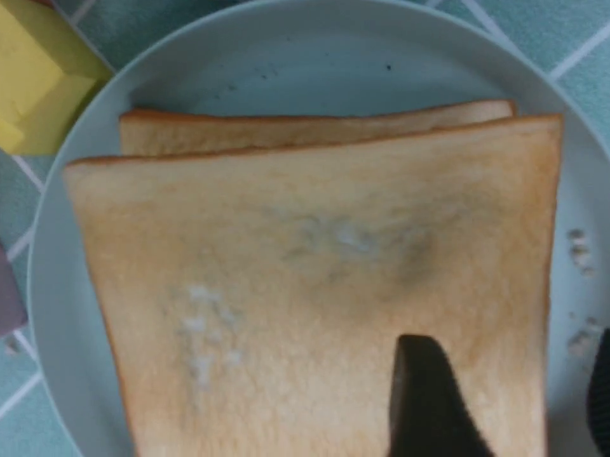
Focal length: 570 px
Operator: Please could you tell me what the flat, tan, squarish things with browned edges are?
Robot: Slices of bread
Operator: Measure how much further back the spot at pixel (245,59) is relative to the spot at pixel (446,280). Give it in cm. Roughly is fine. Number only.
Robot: 4
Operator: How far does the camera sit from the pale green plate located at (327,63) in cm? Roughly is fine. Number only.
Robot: 18
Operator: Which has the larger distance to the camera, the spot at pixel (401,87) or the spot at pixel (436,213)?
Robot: spot at pixel (401,87)
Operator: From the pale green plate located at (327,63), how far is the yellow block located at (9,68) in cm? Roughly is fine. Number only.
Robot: 9
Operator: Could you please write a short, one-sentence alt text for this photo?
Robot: Two slices of bread with grayish patches rest on a round plate on a tiled surface.
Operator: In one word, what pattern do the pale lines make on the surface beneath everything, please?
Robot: Tiles
